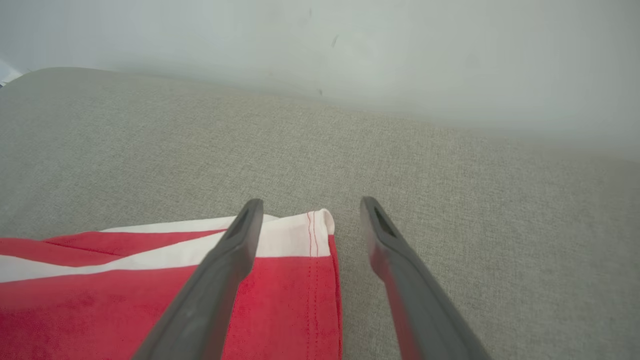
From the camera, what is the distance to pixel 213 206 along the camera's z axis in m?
0.209

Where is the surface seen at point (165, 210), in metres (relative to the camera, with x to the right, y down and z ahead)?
(-0.133, 0.010, 0.209)

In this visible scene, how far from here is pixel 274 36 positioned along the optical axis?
14.72 inches

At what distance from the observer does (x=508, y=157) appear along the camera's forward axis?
0.226m

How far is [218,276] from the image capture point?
71 mm

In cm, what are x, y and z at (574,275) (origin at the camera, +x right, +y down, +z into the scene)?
(17.6, 5.3, 16.2)

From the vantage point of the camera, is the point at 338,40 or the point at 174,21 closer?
the point at 338,40

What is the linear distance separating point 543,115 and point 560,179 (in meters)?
0.185

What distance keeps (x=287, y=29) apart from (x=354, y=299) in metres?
0.381

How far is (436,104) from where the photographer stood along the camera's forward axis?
0.374 metres

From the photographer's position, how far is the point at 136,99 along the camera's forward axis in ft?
1.010

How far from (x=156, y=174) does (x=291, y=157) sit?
5.14 inches

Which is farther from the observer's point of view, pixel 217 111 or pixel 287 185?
pixel 217 111

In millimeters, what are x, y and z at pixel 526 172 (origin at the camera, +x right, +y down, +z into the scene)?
(184, -24, 214)

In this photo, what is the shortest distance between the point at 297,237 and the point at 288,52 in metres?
0.338

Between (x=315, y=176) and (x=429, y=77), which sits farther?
(x=429, y=77)

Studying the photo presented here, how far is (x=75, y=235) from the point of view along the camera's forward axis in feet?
0.650

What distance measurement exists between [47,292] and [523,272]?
13.24 inches

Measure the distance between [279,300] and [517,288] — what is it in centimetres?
15.9

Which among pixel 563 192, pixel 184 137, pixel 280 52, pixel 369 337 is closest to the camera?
pixel 369 337

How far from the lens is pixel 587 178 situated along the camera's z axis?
0.683ft

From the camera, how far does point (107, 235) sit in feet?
0.645

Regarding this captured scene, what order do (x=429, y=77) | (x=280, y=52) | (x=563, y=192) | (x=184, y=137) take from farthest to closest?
(x=280, y=52) → (x=429, y=77) → (x=184, y=137) → (x=563, y=192)
